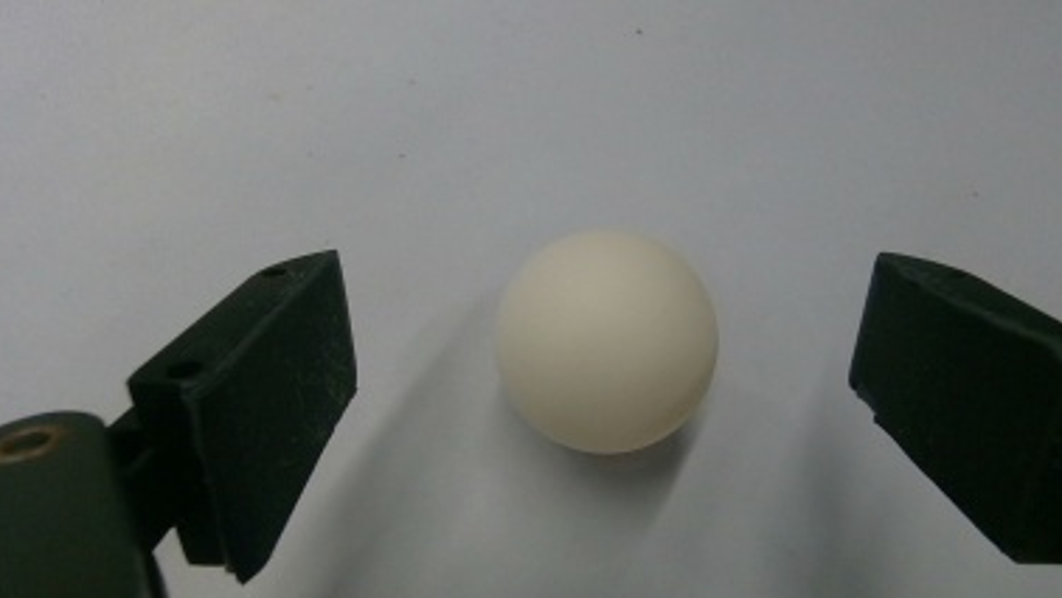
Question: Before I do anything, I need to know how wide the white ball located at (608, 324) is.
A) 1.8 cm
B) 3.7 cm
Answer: B)

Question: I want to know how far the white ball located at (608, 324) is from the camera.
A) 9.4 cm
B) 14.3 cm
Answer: A)

